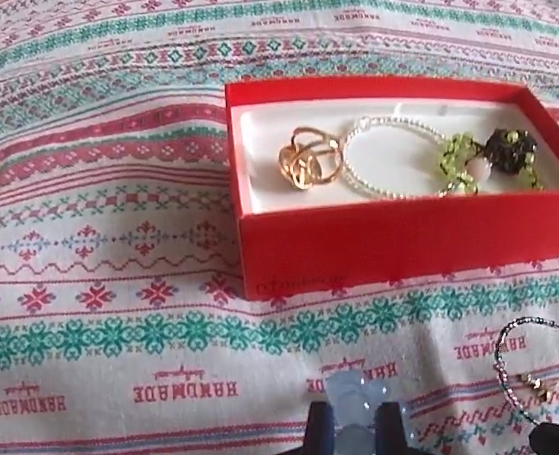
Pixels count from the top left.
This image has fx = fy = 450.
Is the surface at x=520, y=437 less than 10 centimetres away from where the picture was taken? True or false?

False.

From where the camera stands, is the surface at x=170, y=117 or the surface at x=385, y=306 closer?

The surface at x=385, y=306.

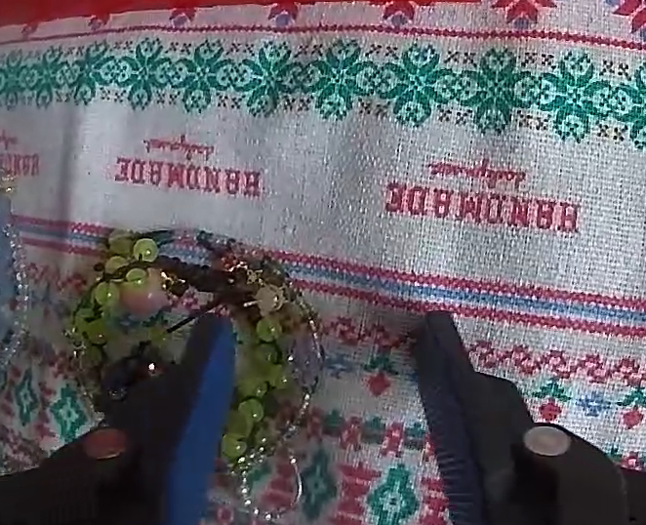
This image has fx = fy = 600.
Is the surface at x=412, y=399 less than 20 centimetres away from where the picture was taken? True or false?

True.

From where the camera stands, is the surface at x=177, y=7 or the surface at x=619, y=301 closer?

The surface at x=619, y=301.

